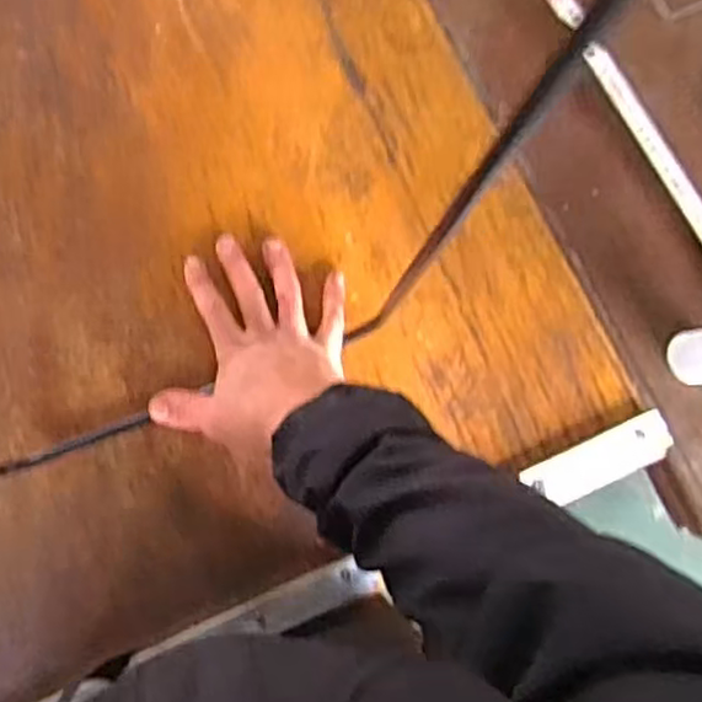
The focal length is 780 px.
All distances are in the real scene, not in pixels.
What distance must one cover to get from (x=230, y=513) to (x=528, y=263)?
1.063 feet

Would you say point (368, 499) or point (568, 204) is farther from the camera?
point (568, 204)

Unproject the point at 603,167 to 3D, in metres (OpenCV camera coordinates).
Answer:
(0.212, -0.160, 0.693)

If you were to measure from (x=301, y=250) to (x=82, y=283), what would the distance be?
0.620 feet

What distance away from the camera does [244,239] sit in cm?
66.1

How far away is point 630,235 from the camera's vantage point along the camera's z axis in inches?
27.42

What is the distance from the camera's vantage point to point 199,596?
63.9 centimetres

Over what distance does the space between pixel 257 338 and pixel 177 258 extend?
0.339 ft

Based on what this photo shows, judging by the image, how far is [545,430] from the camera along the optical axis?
68.1 cm

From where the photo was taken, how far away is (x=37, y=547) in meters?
0.623

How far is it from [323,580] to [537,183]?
0.376 meters

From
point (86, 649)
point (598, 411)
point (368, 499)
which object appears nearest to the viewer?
point (368, 499)

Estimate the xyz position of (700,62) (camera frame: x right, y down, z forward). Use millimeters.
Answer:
(309, -262, 725)

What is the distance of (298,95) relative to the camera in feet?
2.196

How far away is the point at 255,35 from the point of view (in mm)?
676

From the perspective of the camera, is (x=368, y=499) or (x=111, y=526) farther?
(x=111, y=526)

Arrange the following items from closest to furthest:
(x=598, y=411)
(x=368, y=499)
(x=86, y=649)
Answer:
(x=368, y=499)
(x=86, y=649)
(x=598, y=411)

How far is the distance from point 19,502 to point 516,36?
0.597 metres

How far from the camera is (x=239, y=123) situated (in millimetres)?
669

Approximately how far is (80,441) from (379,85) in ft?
1.320

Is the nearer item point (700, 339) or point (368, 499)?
point (368, 499)

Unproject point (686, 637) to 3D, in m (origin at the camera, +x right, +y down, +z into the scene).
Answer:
(0.125, 0.106, 0.338)

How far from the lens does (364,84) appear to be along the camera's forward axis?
27.03 inches
